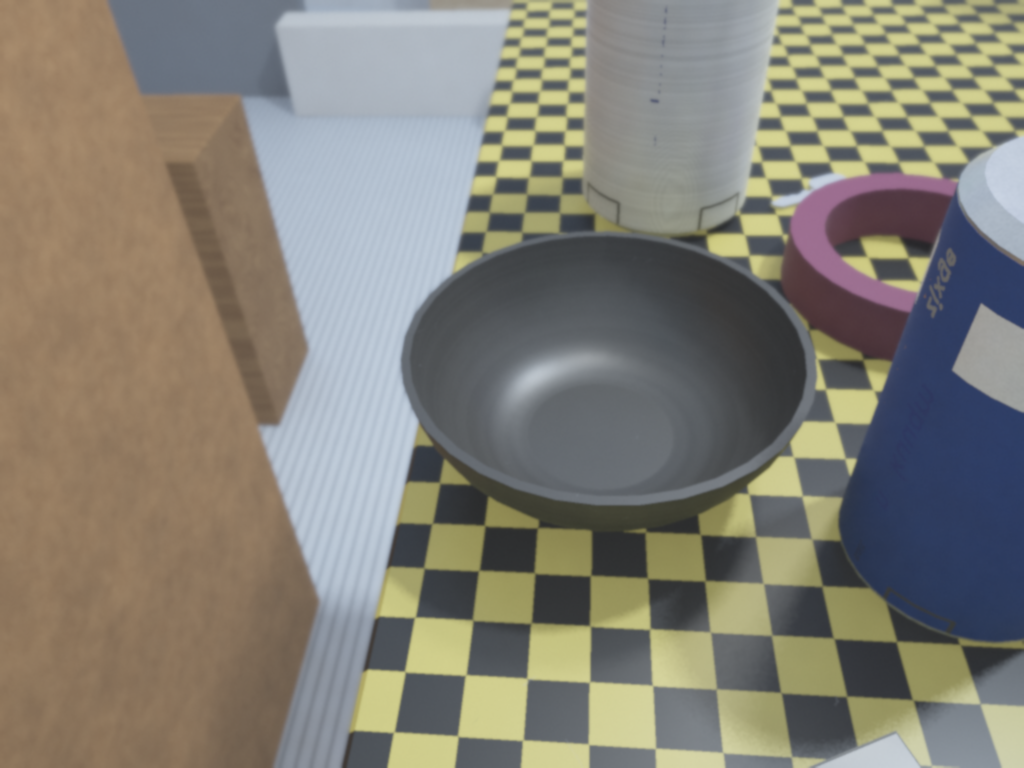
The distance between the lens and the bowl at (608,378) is 308 millimeters.
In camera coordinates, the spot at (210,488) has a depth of 910 millimeters.
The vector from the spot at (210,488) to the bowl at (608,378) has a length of 713 millimeters.
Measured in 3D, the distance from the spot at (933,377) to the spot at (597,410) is 124 millimeters.
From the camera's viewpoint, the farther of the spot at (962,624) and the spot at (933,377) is the spot at (962,624).
